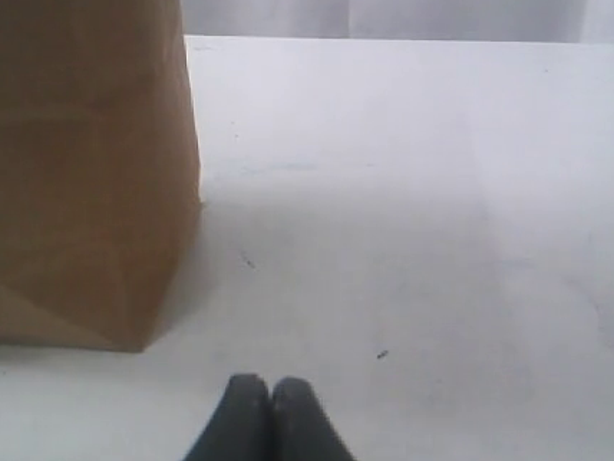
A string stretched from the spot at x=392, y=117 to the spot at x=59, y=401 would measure 34.6 cm.
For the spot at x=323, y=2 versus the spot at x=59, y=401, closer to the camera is the spot at x=59, y=401.
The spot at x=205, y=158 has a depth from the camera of 51.9 cm.
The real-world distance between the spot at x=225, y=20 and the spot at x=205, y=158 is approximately 32.6 cm.
